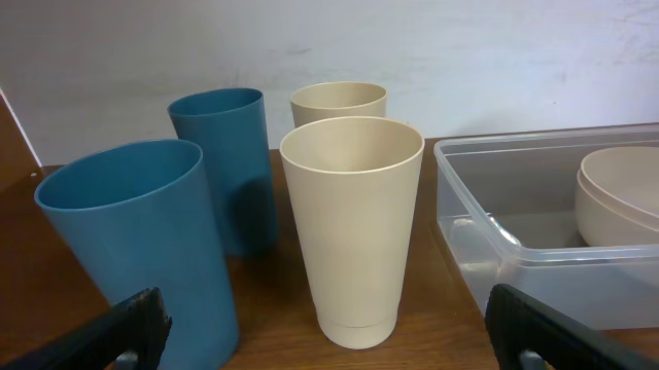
(1) Is the gripper lined up with the blue cup @ x=218, y=117 to within 5 cm?
Solution: no
(2) Tell me how much farther the gripper must advance to line up with the blue cup @ x=218, y=117.
Solution: Close to 20.8 cm.
